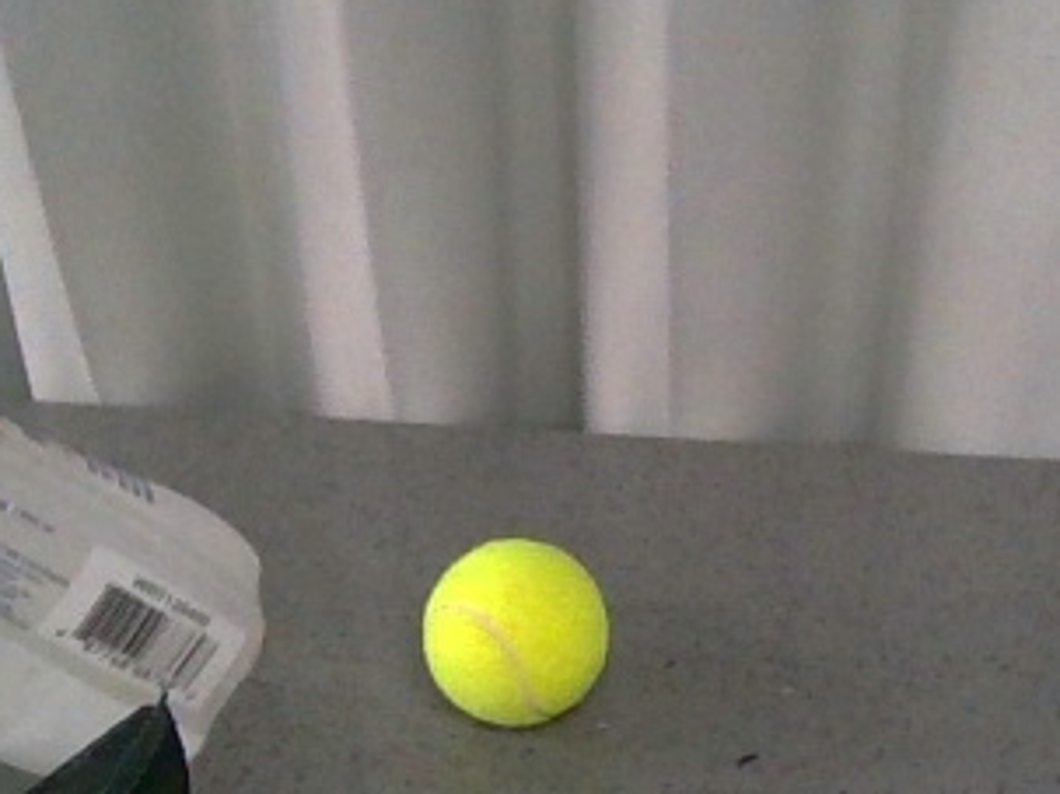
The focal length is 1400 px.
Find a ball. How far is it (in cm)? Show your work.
Position in the image: (516, 610)
Edges: (516, 540), (516, 725)
Size in pixels = 725 - 540 = 185 px
Actual size ≈ 6.7 cm
Depth = focal length × actual size / size in pixels = 1400 × 6.7 / 185 = 50.7 cm
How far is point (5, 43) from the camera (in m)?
0.625
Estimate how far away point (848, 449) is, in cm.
70.3
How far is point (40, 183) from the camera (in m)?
0.664
